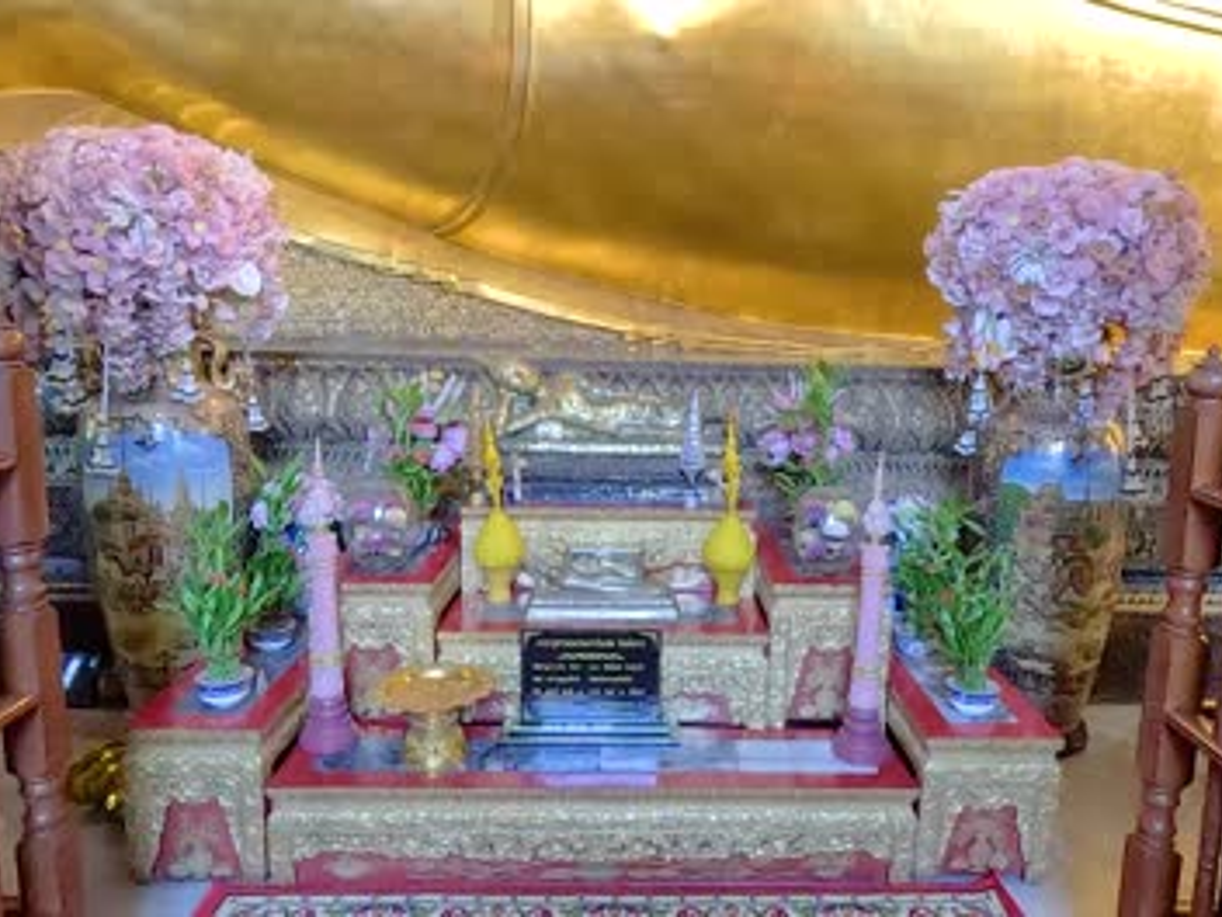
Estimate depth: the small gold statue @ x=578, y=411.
About 182.9 inches.
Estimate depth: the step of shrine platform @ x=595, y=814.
About 131.2 inches.
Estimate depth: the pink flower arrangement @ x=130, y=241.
About 141.4 inches.
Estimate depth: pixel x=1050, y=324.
About 147.6 inches.
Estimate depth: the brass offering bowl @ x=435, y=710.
About 131.6 inches.
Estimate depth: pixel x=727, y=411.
About 185.9 inches.
